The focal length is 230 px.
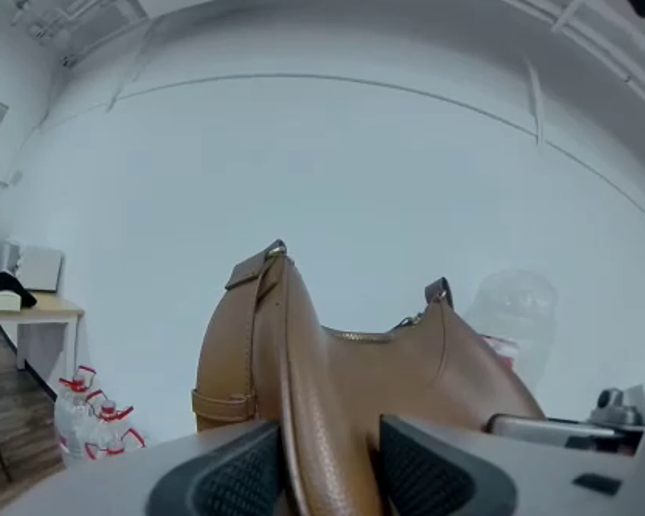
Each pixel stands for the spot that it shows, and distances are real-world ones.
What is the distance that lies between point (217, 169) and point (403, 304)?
932 mm

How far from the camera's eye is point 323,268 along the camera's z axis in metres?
0.813

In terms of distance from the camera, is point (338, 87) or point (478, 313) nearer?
point (478, 313)

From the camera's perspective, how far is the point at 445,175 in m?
0.840

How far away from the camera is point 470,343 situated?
16.6 centimetres

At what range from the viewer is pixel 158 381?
0.776m

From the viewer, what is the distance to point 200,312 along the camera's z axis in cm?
82.6

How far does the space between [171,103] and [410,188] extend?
1380 mm

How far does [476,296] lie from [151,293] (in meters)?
1.235

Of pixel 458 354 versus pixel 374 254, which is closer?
pixel 458 354

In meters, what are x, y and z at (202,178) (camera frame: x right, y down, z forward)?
(-0.521, -0.358, 0.965)

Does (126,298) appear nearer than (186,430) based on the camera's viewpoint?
No

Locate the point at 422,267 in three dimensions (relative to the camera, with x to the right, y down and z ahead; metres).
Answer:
(0.346, 0.026, 0.774)

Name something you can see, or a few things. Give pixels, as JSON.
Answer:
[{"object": "bag", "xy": [323, 436]}]

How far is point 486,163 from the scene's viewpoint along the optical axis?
2.738 feet

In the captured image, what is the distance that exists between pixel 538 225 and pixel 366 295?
2.558ft

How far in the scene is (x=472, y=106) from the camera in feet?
2.973

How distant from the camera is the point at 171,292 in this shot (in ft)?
2.827
